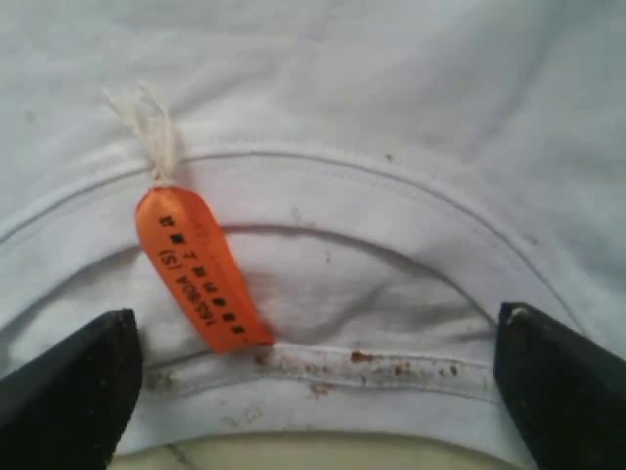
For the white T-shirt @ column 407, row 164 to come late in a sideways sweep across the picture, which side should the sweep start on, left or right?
Left.
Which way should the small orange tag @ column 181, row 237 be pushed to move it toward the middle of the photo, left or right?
Right.
